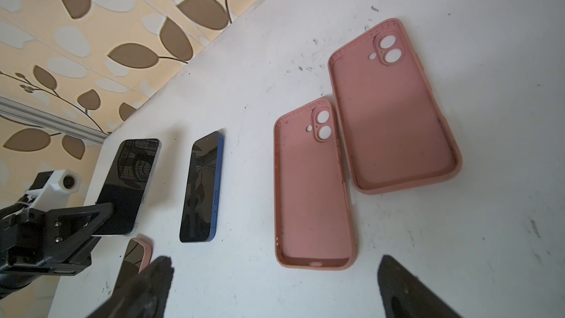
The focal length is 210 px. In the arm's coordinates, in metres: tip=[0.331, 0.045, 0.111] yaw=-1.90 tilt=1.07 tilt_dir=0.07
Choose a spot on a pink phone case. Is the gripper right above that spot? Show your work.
Pink phone case: pixel (314, 243)
Spot straight below the gripper: (340, 266)
Gap right in the picture ≈ -0.022 m
Gap up in the picture ≈ 0.018 m
Picture right, in the arm's axes = (cos(yaw), sin(yaw)) = (cos(-1.90), sin(-1.90)) = (-0.323, -0.946)
Picture up, in the arm's axes = (-sin(yaw), cos(yaw)) = (0.946, -0.323)
Move = gap right * picture right + gap up * picture up = -0.022 * (-0.323, -0.946) + 0.018 * (0.946, -0.323) = (0.024, 0.015) m
New position = tip + move = (0.331, 0.045) + (0.024, 0.015) = (0.355, 0.060) m
Distance to move = sqrt(0.024^2 + 0.015^2) = 0.028 m
Lined up (within 0.02 m)? 0.028 >= 0.02, so no
